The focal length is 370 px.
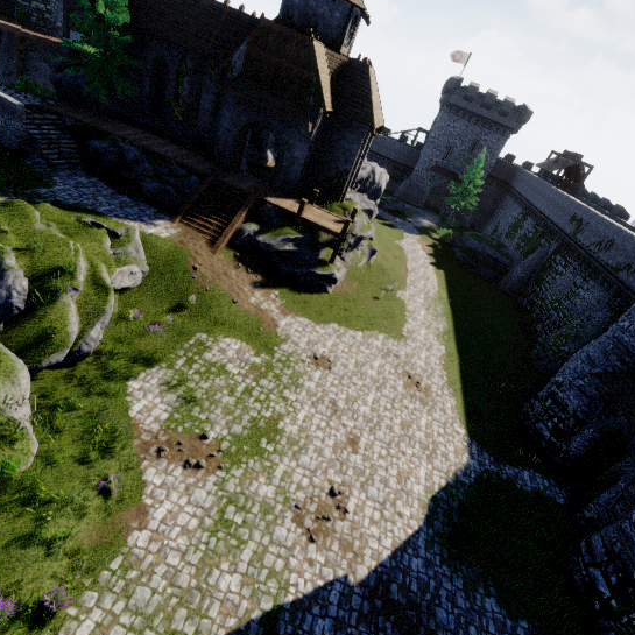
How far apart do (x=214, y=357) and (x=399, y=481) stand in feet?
30.4

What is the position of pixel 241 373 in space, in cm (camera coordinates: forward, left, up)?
(1658, 331, -241)

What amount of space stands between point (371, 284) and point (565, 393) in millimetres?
13924

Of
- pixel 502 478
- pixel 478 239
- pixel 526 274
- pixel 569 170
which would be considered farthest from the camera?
pixel 569 170

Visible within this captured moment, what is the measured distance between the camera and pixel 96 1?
75.1ft

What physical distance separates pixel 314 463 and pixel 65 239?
13361mm

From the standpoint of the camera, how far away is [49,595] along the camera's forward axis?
8592 millimetres

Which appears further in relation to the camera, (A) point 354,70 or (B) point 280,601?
(A) point 354,70

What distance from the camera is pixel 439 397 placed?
20036mm

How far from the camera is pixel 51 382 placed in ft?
43.4

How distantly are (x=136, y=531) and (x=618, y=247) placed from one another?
104 ft

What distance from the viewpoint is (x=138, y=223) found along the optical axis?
19838 mm

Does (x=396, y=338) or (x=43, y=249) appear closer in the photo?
(x=43, y=249)

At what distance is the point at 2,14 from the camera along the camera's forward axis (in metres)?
34.7

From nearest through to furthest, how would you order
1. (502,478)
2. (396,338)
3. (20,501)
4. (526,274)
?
(20,501)
(502,478)
(396,338)
(526,274)

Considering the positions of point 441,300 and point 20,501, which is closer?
point 20,501

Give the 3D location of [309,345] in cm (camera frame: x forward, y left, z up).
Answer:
(1974, 41, -142)

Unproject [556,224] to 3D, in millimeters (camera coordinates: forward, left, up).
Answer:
(35006, -22951, 9008)

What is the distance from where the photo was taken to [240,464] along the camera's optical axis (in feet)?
43.5

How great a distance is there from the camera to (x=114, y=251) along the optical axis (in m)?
17.2

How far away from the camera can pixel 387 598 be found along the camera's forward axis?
11585 mm

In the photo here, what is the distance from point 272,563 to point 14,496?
705cm

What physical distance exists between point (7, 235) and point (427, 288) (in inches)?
1073
